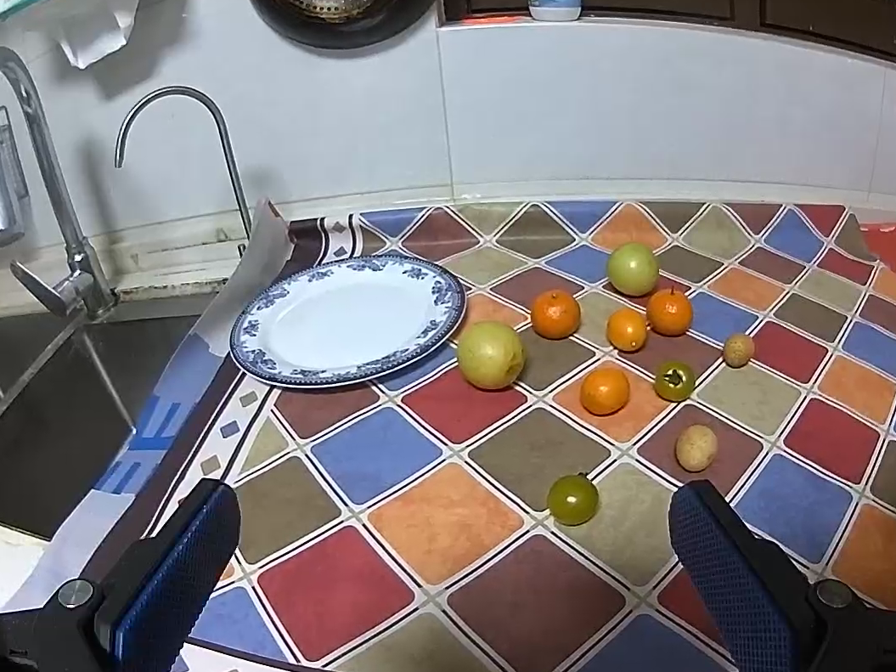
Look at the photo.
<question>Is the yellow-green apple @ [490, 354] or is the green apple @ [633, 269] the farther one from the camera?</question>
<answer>green apple</answer>
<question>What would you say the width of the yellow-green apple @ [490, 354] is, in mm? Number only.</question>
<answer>49</answer>
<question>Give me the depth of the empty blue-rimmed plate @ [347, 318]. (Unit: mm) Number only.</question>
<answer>485</answer>
